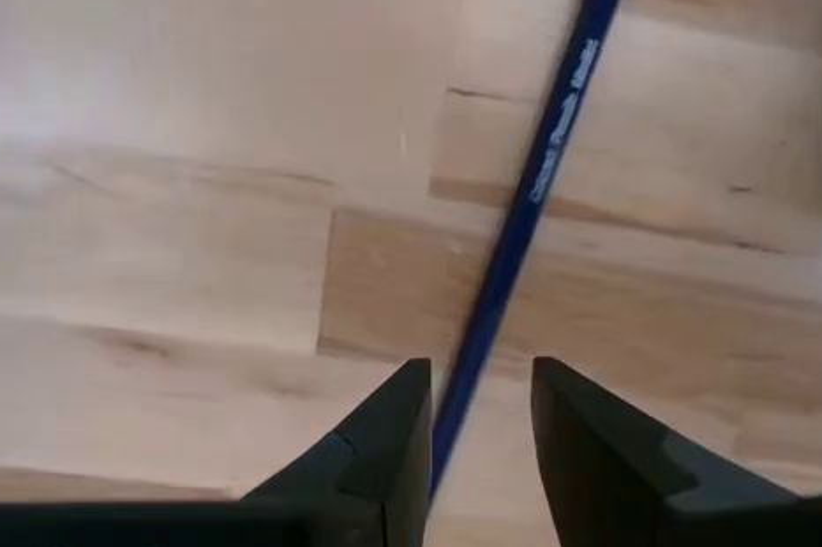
How far are the gripper fingertips from the dark blue pencil? -> approximately 5.2 centimetres
